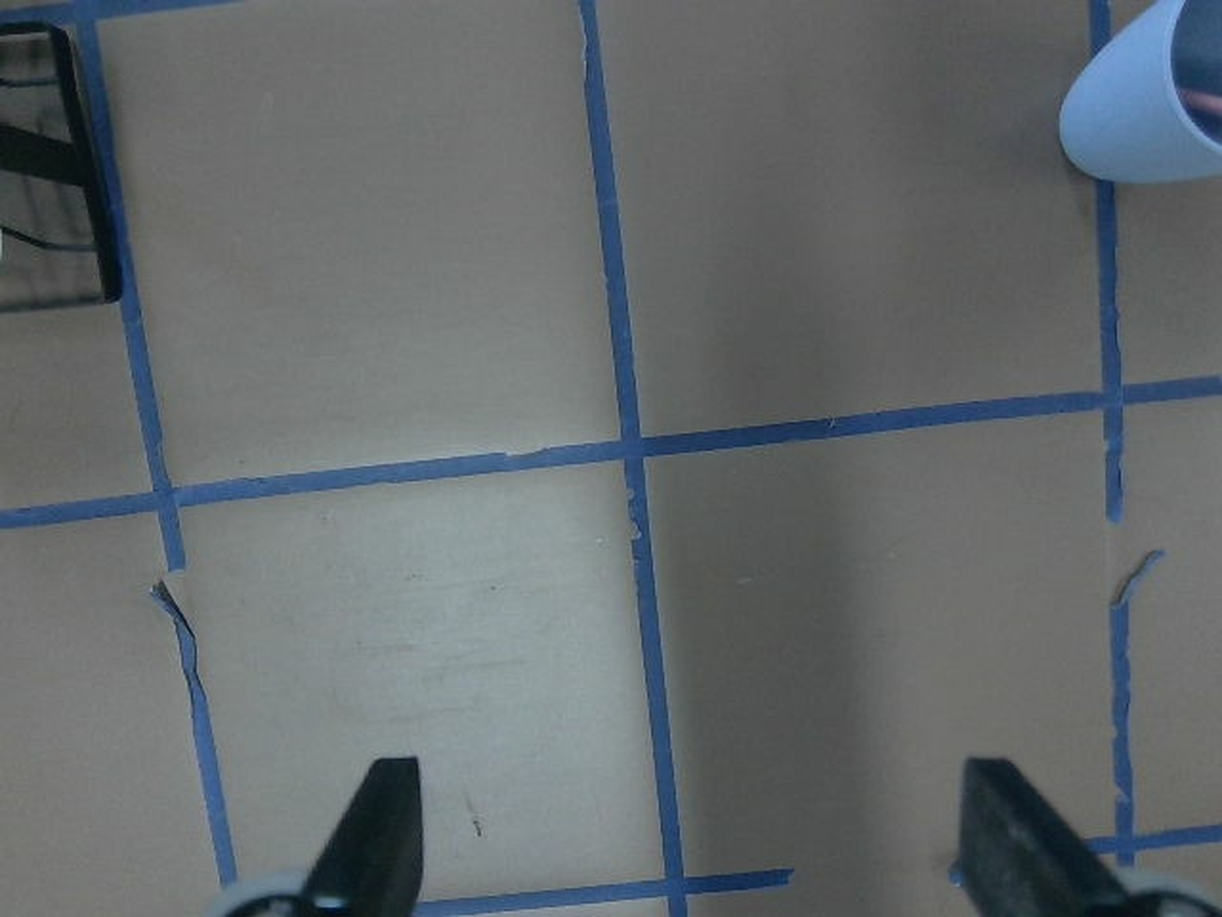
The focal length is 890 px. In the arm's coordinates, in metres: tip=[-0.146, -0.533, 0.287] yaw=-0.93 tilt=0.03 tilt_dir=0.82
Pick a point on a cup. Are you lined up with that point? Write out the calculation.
Cup: at (1146, 115)
Where the gripper would land: (648, 529)
Error right in the picture ≈ 0.194 m
Error up in the picture ≈ 0.173 m
Picture right, in the arm's axes = (cos(yaw), sin(yaw)) = (cos(-0.93), sin(-0.93)) = (0.598, -0.802)
Picture up, in the arm's axes = (-sin(yaw), cos(yaw)) = (0.802, 0.598)
Move = error right × picture right + error up × picture up = 0.194 × (0.598, -0.802) + 0.173 × (0.802, 0.598) = (0.255, -0.052) m
Goal = tip + move = (-0.146, -0.533) + (0.255, -0.052) = (0.109, -0.585) m
Length of the move = √(0.255² + (-0.052)²) = 0.260 m
Lined up (within 0.02 m)? 0.260 ≥ 0.02, so no
